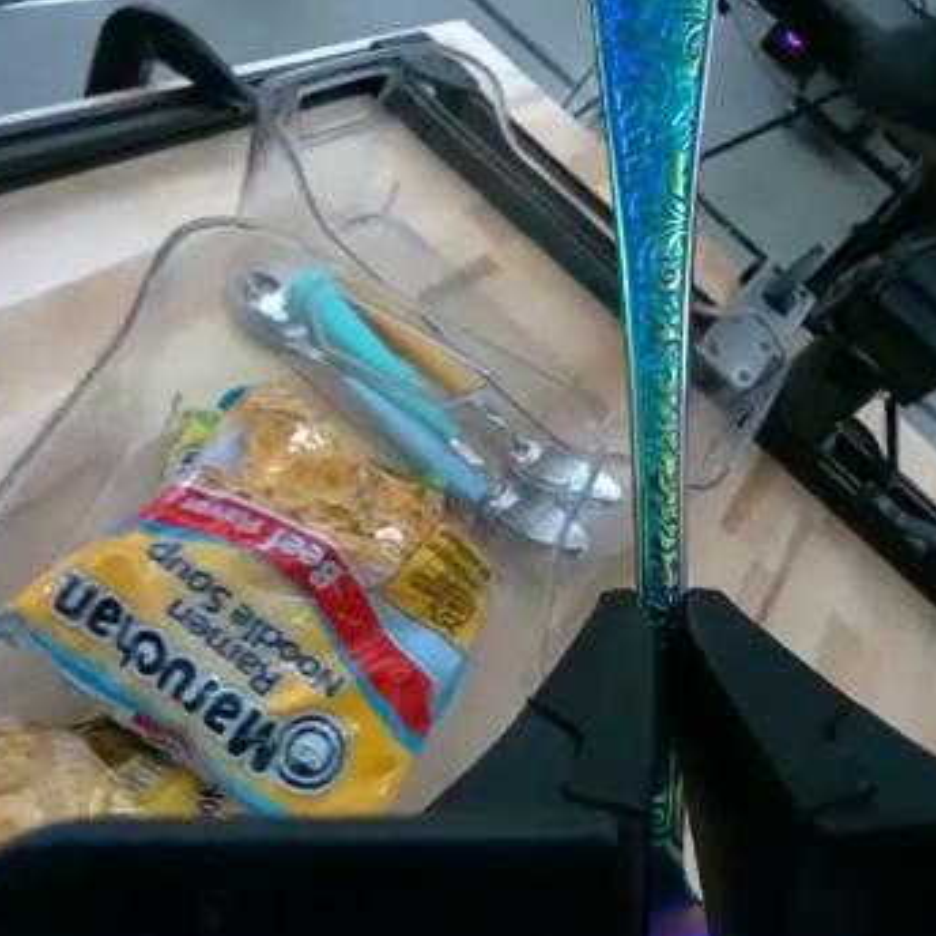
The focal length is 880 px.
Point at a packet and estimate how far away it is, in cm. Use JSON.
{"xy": [262, 619], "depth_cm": 25.7}
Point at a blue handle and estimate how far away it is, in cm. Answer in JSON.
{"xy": [316, 292], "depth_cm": 44.4}
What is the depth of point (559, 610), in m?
0.42
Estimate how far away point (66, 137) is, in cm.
41.0
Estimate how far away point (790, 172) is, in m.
3.17
